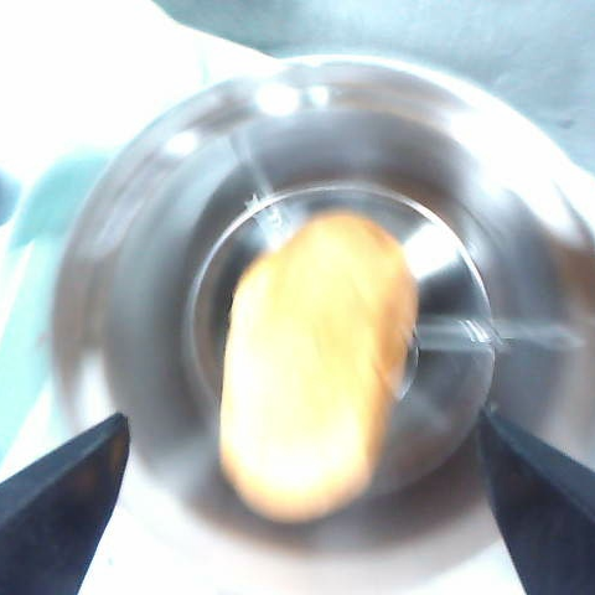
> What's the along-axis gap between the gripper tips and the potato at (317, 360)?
approx. 0.031m
